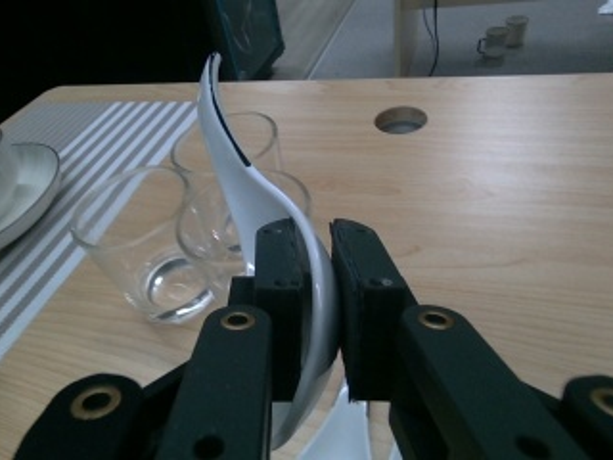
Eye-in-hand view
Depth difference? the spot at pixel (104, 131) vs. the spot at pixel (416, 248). 19.7 cm.
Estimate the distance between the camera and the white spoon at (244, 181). 13.0 cm.
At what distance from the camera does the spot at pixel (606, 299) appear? 24.9 cm.
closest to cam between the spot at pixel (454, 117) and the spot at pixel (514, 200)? The spot at pixel (514, 200).
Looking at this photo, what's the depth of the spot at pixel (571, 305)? 24.9 cm.
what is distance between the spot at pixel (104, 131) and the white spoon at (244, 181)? 44.1 cm.
